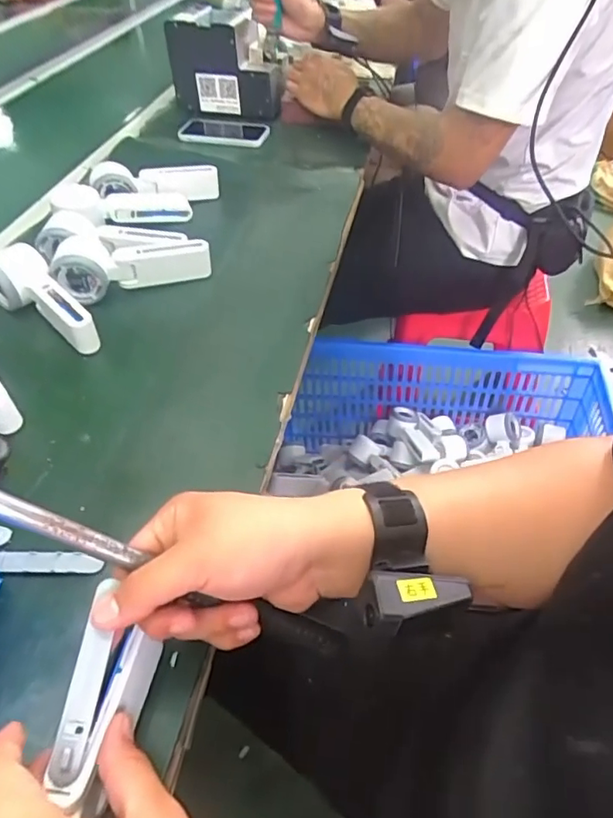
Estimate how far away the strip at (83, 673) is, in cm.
28.7
